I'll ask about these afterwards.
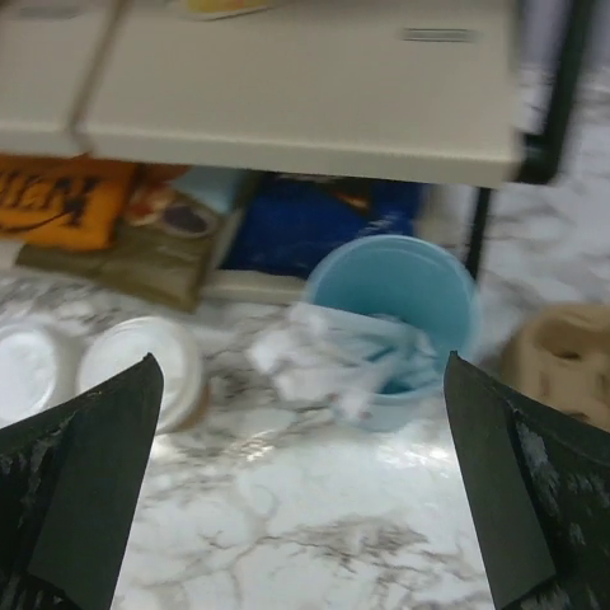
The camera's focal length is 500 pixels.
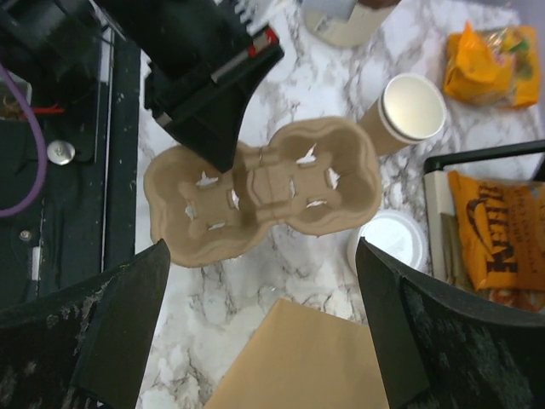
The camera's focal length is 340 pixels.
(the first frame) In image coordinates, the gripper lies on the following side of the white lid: right.
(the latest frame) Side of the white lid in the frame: right.
